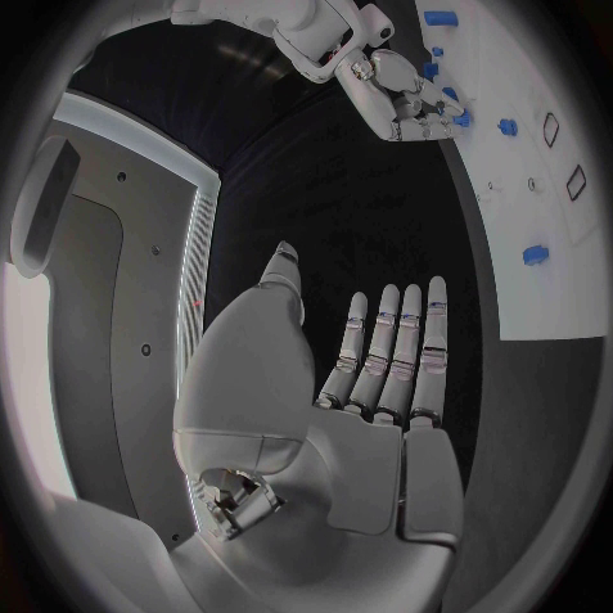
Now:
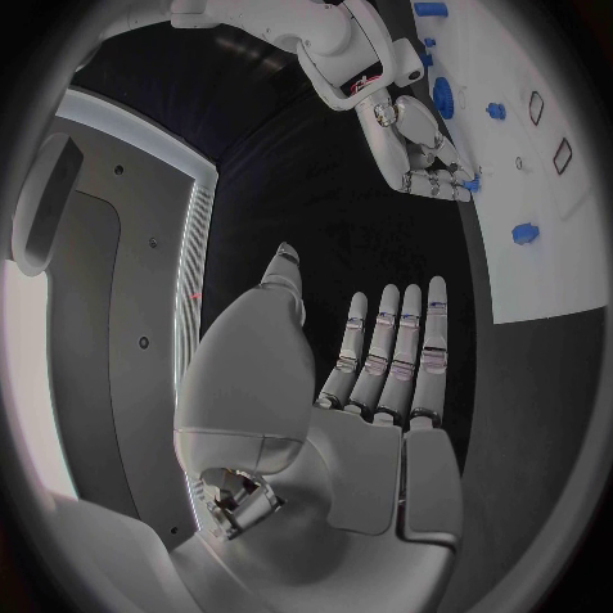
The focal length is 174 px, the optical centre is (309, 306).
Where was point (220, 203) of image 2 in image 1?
[222, 211]
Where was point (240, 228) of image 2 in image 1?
[243, 236]
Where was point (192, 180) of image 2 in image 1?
[194, 188]
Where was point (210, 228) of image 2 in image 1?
[212, 235]
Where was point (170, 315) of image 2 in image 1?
[172, 322]
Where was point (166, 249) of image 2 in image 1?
[169, 257]
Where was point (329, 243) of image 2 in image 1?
[333, 252]
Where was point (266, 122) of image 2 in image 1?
[268, 130]
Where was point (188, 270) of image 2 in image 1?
[190, 277]
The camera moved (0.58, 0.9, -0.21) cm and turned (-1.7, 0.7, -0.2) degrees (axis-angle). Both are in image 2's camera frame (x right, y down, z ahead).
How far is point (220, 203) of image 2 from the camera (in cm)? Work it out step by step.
Match in image 1: (222, 211)
Lens distortion: too large to triangulate
Depth ≈ 126.4 cm
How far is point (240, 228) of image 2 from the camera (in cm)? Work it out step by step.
Match in image 1: (243, 236)
Lens distortion: too large to triangulate
Depth ≈ 103.5 cm
